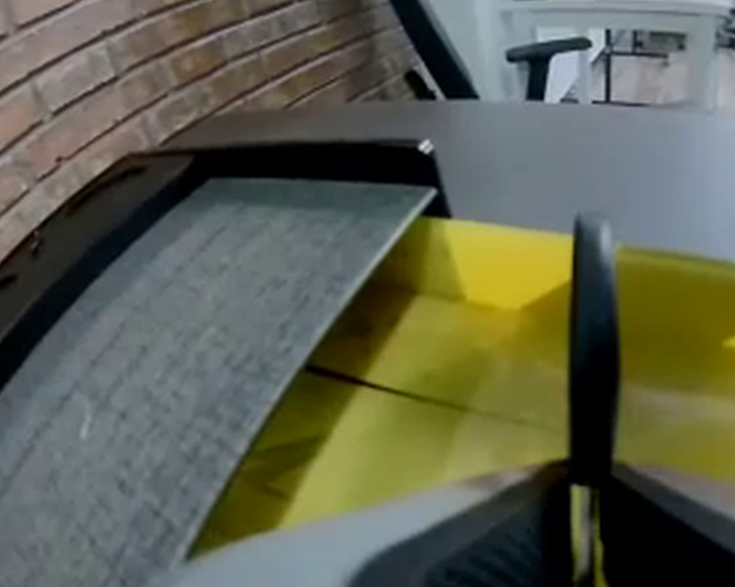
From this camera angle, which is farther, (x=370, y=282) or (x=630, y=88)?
(x=630, y=88)

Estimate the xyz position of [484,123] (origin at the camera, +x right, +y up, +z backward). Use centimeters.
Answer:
(9.4, 15.3, -33.4)

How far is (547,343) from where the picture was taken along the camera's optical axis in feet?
0.476

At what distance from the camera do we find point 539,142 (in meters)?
0.279

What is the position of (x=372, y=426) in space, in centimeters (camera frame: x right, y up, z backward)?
(0.0, -4.9, -15.4)

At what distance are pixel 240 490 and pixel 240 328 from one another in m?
0.070

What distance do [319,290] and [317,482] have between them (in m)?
0.071

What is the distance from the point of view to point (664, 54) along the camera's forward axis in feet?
7.949

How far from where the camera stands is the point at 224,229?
0.593ft

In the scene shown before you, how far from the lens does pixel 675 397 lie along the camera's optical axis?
0.354 feet

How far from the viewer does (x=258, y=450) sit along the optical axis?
0.167 meters

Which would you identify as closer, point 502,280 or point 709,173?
point 502,280

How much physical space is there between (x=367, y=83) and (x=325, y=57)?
14.3 cm

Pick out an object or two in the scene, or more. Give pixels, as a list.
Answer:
- scissors [593,325]

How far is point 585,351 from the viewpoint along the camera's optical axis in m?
0.084

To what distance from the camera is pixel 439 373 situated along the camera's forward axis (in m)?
0.157

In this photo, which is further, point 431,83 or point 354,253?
point 431,83

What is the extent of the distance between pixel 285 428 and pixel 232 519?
3.9 centimetres
